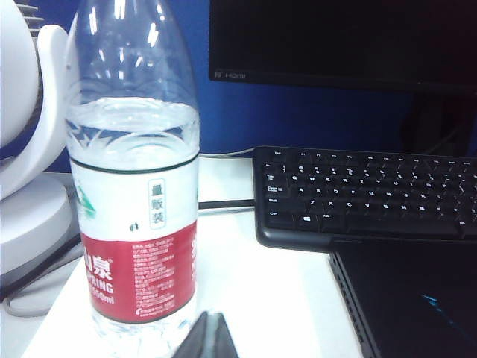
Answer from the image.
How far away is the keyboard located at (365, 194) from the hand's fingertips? approximately 301 mm
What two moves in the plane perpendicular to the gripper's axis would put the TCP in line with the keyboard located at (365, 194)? right by 135 mm / down by 109 mm
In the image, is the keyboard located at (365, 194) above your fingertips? yes
